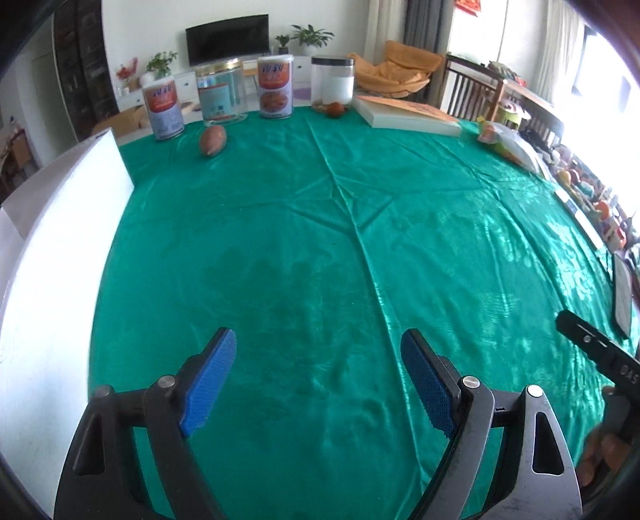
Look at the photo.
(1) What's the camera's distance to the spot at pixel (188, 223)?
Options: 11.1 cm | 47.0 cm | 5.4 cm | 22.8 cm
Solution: 22.8 cm
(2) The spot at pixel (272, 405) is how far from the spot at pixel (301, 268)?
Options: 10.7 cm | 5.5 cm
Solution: 10.7 cm
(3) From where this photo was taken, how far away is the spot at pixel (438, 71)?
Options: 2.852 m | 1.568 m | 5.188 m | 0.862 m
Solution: 1.568 m
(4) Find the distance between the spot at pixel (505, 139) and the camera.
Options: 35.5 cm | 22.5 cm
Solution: 35.5 cm
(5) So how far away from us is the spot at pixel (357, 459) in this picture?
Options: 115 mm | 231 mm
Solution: 115 mm
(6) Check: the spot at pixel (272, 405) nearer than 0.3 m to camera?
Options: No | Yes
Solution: Yes
